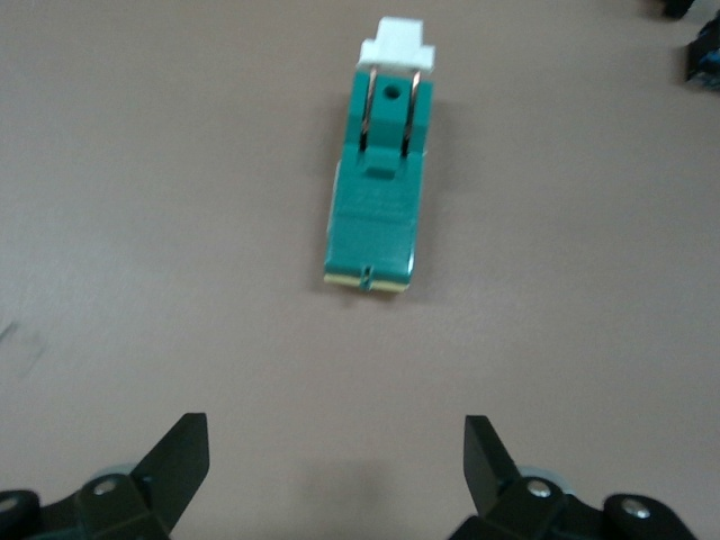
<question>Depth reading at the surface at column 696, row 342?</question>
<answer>In camera coordinates, the surface at column 696, row 342 has a depth of 240 mm.</answer>
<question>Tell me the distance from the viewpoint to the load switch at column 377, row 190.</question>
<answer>The load switch at column 377, row 190 is at a depth of 221 mm.</answer>
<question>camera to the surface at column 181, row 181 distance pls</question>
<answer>Measured from the camera, the surface at column 181, row 181 is 249 mm away.</answer>
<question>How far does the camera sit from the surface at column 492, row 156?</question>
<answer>From where the picture was taken, the surface at column 492, row 156 is about 266 mm away.</answer>
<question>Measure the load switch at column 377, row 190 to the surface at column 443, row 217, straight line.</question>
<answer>Measured point to point, the load switch at column 377, row 190 and the surface at column 443, row 217 are 51 mm apart.</answer>
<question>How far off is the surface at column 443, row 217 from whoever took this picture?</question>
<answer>The surface at column 443, row 217 is at a depth of 252 mm.</answer>
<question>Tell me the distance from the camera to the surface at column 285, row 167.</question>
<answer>Looking through the camera, the surface at column 285, row 167 is about 256 mm away.</answer>
